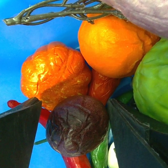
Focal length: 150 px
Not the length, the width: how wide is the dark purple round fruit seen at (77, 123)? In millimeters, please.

57 millimeters

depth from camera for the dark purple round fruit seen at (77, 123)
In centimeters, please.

12.4 centimeters

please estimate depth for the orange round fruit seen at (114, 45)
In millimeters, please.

111 millimeters

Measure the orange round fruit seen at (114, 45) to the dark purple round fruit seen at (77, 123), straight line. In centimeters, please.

6.8 centimeters

